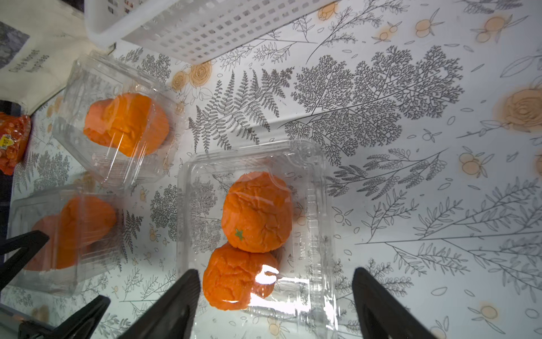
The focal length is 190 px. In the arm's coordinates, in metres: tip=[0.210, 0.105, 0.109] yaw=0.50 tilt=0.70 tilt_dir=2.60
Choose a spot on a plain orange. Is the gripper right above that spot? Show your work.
Plain orange: pixel (234, 278)
Where the gripper would land: (314, 238)
Error right in the image ≈ -0.054 m
Error up in the image ≈ -0.024 m
Image right, in the arm's axes = (cos(yaw), sin(yaw)) = (cos(0.50), sin(0.50)) = (0.878, 0.479)
Image up, in the arm's axes = (-sin(yaw), cos(yaw)) = (-0.479, 0.878)
Move = error right × image right + error up × image up = -0.054 × (0.878, 0.479) + (-0.024) × (-0.479, 0.878) = (-0.036, -0.047) m
Target = tip + move = (0.210, 0.105) + (-0.036, -0.047) = (0.174, 0.058) m
Length of the move = √((-0.036)² + (-0.047)²) = 0.059 m
Lined up (within 0.02 m)? 0.059 ≥ 0.02, so no
